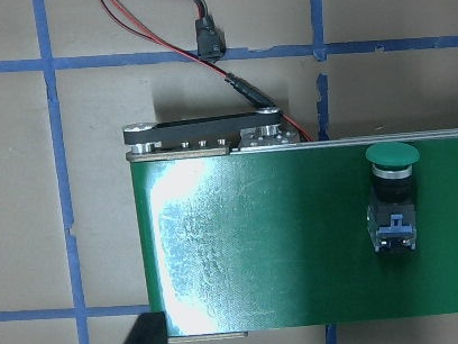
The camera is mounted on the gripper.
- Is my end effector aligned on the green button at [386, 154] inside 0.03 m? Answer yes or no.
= No.
